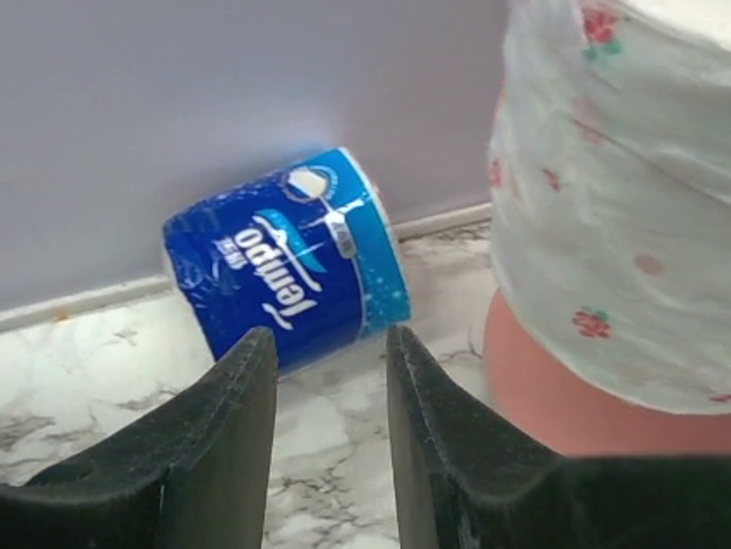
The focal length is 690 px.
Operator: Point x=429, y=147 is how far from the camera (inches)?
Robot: 16.8 inches.
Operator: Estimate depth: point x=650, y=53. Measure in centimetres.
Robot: 10.2 centimetres.
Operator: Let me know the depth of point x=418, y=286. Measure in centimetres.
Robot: 44.2 centimetres.
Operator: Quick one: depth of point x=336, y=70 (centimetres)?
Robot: 36.8 centimetres.
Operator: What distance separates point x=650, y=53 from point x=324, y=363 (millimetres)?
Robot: 336 millimetres.
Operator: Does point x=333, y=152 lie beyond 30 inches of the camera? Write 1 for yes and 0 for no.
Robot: 0
